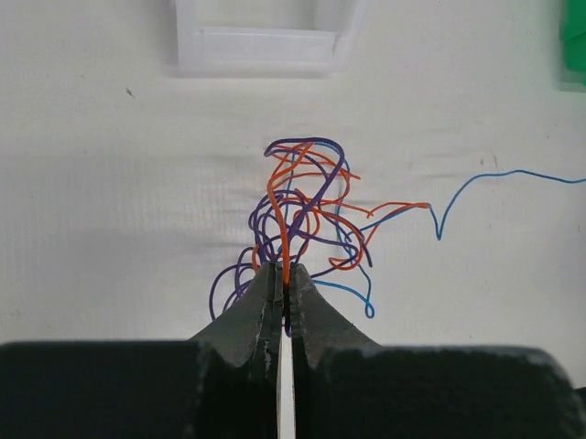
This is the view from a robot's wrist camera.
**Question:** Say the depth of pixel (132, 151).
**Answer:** about 0.269 meters

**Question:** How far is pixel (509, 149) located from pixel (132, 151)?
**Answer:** about 0.327 meters

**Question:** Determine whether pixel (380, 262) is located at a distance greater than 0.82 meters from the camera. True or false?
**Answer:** false

